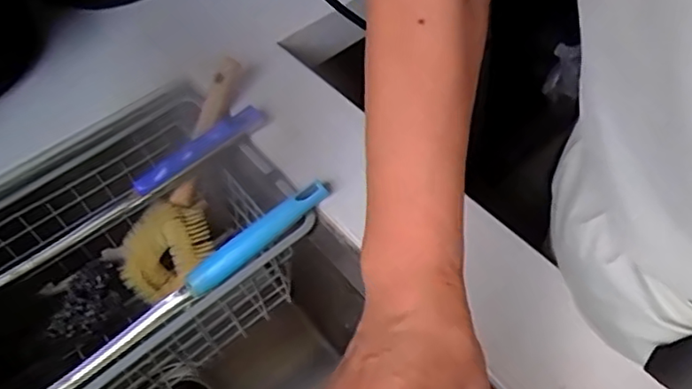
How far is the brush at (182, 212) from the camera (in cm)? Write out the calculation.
Edges: (241, 65), (123, 281)
Actual span parallel to the image plane ~ 22.9 cm
Apparent span = sqrt((241 - 123)**2 + (281 - 65)**2) = 246 px
Focal length ~ 600 px
Depth = focal length * actual span / apparent span = 600 * 22.9 / 246 = 55.9 cm
